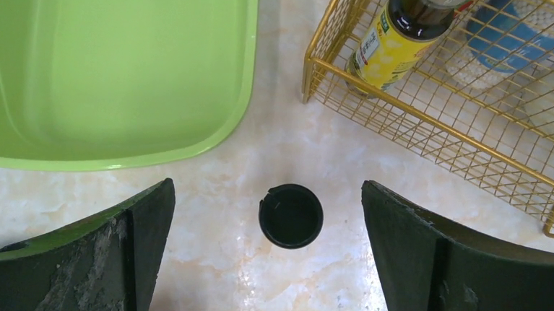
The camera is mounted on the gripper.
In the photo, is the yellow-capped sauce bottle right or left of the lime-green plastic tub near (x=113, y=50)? Right
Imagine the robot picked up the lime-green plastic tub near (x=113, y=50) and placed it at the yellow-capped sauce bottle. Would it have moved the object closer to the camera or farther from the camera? Closer
